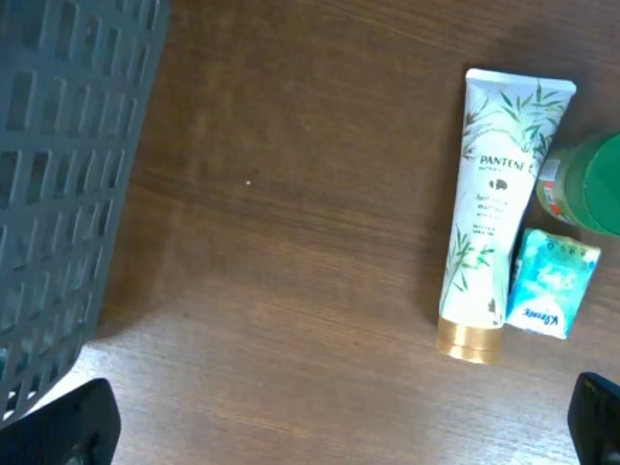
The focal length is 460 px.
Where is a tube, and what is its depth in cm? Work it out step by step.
Position in the image: (517, 103)
Edges: (485, 362), (521, 77)
Apparent size = sqrt((521 - 485)^2 + (362 - 77)^2) = 287 px
Real size ≈ 20.9 cm
Depth = focal length * real size / apparent size = 460 * 20.9 / 287 = 33.5 cm
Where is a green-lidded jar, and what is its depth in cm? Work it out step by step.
Position in the image: (615, 187)
Edges: (614, 133), (614, 235)
Apparent size = 235 - 133 = 102 px
Real size ≈ 6.1 cm
Depth = focal length * real size / apparent size = 460 * 6.1 / 102 = 27.5 cm
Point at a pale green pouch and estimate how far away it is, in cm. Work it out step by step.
Position in the image: (558, 260)
Edges: (540, 332), (563, 237)
Apparent size = sqrt((563 - 540)^2 + (332 - 237)^2) = 98 px
Real size ≈ 7.4 cm
Depth = focal length * real size / apparent size = 460 * 7.4 / 98 = 34.7 cm
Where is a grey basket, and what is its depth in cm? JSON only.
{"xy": [27, 57], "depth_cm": 19.5}
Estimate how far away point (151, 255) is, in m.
0.380
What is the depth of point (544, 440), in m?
0.391
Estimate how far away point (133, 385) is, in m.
0.399
